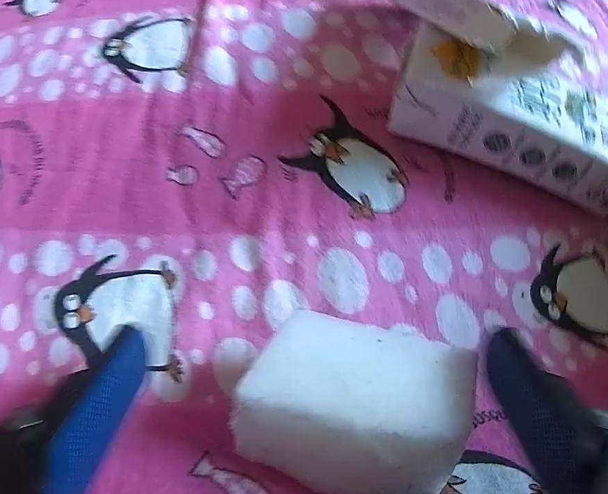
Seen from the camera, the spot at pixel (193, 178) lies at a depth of 171 mm.
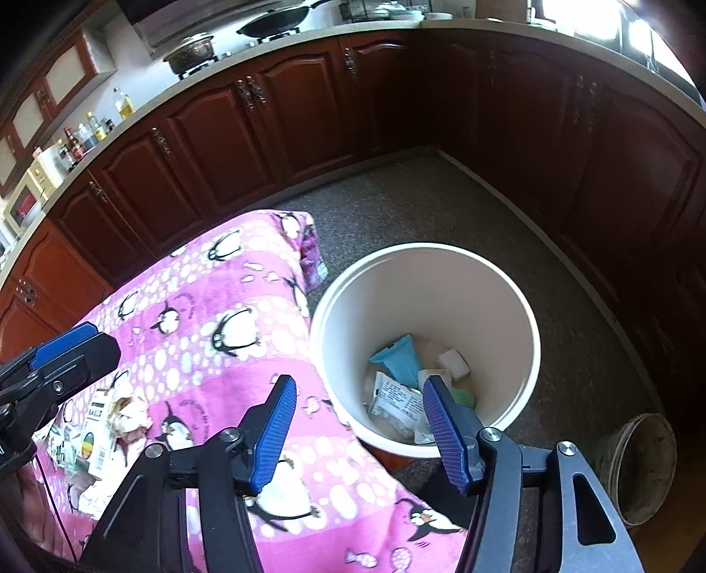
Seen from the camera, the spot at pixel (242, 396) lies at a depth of 194 mm.
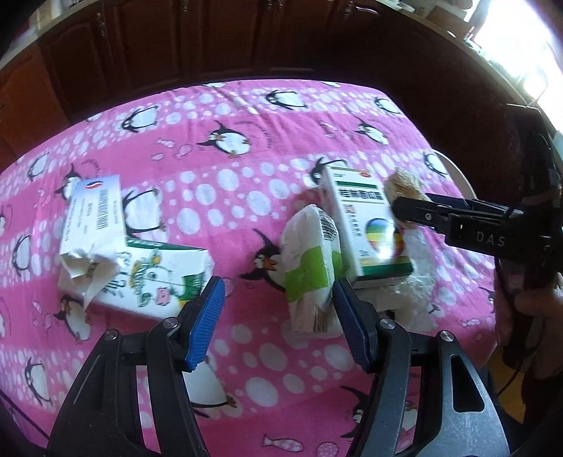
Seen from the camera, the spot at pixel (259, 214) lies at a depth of 178 mm.
